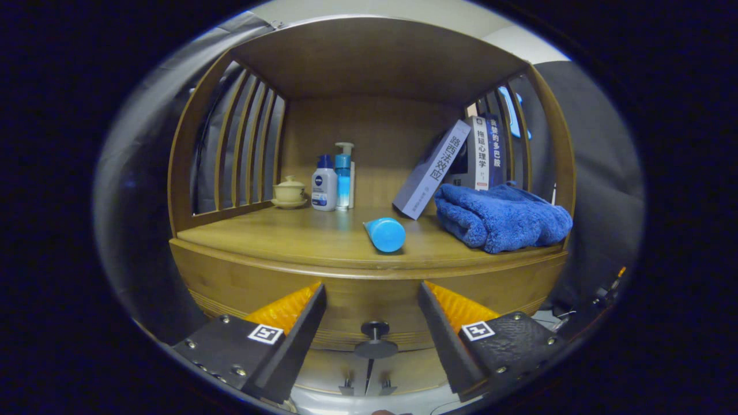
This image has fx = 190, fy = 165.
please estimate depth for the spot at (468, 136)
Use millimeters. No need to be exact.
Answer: 333 millimeters
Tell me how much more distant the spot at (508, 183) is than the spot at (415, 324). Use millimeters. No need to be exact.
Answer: 142 millimeters
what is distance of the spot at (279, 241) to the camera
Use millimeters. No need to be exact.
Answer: 189 millimeters
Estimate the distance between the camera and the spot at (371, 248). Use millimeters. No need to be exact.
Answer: 189 millimeters
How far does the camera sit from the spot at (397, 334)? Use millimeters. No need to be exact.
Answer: 148 millimeters
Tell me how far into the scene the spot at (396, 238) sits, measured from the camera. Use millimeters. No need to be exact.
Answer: 166 millimeters
